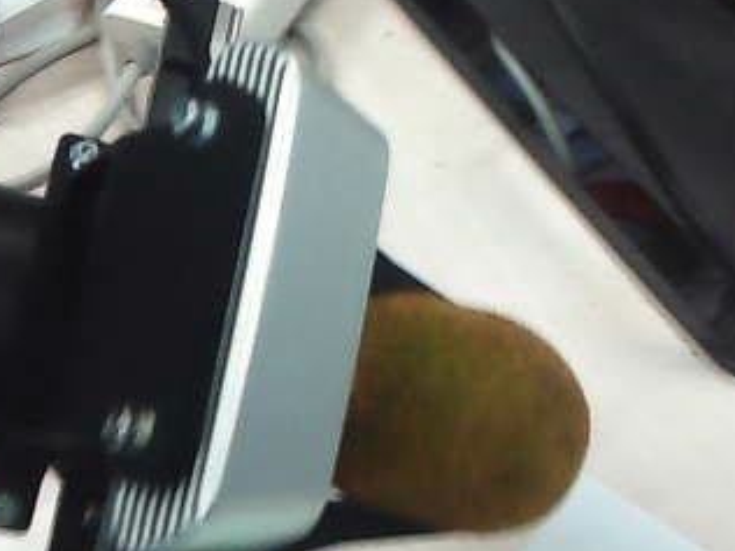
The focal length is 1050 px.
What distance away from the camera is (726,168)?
1.258 ft

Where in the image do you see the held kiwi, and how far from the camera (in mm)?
(459, 412), 218 mm

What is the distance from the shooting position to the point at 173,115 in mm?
151

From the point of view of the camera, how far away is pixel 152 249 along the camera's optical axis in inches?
5.85

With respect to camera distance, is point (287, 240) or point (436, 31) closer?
point (287, 240)

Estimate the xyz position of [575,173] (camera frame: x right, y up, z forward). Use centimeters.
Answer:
(7.7, 3.8, 40.0)

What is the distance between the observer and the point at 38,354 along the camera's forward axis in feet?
0.648

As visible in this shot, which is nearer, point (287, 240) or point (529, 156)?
point (287, 240)

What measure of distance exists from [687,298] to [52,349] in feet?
0.770

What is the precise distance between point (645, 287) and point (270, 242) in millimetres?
261

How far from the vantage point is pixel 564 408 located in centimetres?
23.3

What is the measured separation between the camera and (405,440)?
21.6cm

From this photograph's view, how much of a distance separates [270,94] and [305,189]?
0.050ft

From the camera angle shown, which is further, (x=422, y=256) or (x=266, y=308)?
(x=422, y=256)

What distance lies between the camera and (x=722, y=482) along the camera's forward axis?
0.328 meters

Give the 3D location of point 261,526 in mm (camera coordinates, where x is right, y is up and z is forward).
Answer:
(-14, -33, 137)

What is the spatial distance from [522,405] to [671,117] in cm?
21.1

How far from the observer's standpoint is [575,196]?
1.296 feet
